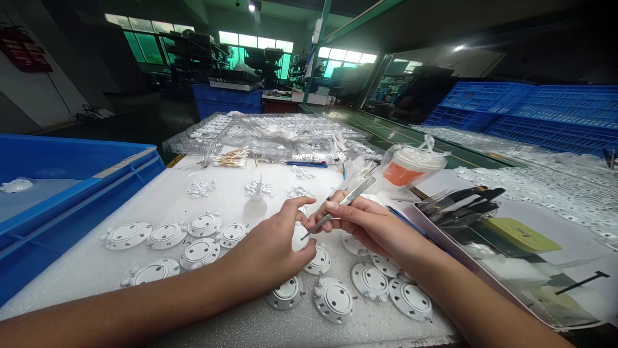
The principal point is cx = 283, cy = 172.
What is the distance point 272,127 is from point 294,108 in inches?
58.80

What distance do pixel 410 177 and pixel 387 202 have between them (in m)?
0.083

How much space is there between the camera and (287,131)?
1.394 feet

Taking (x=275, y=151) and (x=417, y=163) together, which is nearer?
(x=417, y=163)

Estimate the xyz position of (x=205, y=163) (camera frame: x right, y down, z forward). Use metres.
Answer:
(-0.185, -0.027, 0.361)

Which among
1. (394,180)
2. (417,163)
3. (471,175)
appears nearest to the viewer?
(417,163)

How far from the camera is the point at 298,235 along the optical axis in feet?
0.555

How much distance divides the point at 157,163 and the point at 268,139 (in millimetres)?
284

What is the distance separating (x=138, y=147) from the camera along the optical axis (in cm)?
32.2

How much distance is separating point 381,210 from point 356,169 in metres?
0.210

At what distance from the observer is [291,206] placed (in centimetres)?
16.9

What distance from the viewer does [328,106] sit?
5.626 ft

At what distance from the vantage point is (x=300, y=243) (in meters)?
0.164

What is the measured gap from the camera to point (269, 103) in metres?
1.687

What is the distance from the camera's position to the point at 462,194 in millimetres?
253

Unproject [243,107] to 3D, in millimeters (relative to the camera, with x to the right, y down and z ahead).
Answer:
(-404, -873, 1549)

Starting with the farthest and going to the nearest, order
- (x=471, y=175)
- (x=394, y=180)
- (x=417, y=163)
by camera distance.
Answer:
1. (x=471, y=175)
2. (x=394, y=180)
3. (x=417, y=163)

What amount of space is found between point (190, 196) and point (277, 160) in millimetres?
226

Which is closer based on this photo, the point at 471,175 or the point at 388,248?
the point at 388,248

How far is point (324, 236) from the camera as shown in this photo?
233 mm

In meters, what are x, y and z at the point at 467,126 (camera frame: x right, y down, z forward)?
(1.498, -0.484, 1.223)

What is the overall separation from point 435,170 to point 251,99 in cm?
169.4
